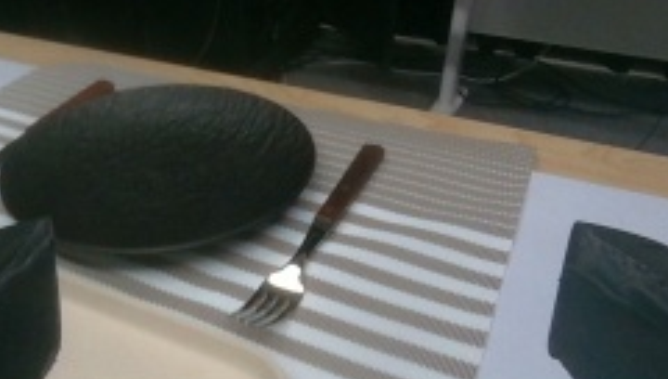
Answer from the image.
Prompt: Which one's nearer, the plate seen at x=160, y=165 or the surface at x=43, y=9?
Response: Weighing the plate seen at x=160, y=165 against the surface at x=43, y=9 for camera distance, the nearer is the plate seen at x=160, y=165.

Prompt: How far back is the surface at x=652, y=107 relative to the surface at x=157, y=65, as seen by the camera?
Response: From the viewpoint, the surface at x=652, y=107 is farther than the surface at x=157, y=65 by approximately 51.6 inches.

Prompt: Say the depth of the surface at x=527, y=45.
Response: The surface at x=527, y=45 appears at a camera distance of 82.4 inches.

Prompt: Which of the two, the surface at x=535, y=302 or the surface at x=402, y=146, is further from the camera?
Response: Of the surface at x=535, y=302 and the surface at x=402, y=146, the one with the larger depth is the surface at x=402, y=146.

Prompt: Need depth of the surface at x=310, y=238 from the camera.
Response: The surface at x=310, y=238 lies at roughly 14.2 inches from the camera.

